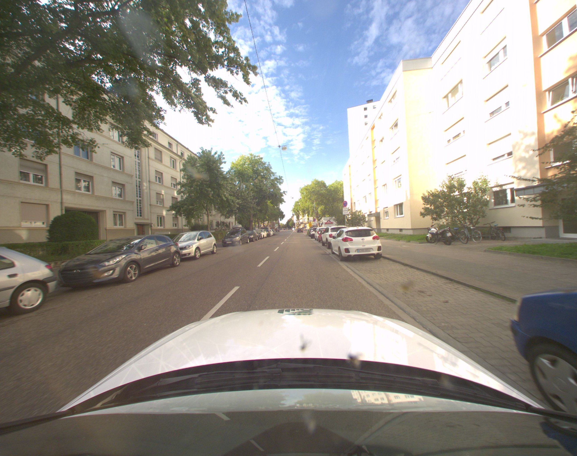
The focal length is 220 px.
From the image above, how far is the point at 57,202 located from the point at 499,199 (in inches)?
1245

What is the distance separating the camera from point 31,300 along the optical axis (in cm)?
433

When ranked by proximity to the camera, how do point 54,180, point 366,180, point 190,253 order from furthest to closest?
point 366,180 > point 54,180 > point 190,253

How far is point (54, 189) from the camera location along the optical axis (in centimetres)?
1657

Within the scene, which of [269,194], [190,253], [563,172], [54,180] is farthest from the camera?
[269,194]

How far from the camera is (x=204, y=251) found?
12.5 m

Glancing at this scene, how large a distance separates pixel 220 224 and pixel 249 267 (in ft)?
130

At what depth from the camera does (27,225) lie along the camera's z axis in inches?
593

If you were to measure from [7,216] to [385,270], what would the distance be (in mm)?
22510

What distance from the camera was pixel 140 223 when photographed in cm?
2511

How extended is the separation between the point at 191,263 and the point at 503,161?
18.1 m

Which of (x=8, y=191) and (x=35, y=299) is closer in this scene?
(x=35, y=299)

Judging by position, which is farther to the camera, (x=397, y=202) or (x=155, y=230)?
(x=155, y=230)

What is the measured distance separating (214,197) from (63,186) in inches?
459

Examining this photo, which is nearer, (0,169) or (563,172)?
(563,172)

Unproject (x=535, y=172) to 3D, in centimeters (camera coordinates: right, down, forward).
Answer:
(1224, -271, 1089)

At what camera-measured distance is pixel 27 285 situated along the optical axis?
4267 millimetres

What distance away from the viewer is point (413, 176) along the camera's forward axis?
1931cm

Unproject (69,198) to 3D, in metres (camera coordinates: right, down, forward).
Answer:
(-18.28, -2.28, 17.71)

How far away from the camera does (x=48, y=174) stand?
16299mm

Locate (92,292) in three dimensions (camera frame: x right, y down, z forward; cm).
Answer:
(-513, 166, 555)

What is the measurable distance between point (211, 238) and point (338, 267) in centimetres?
870

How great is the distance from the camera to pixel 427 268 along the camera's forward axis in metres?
6.62
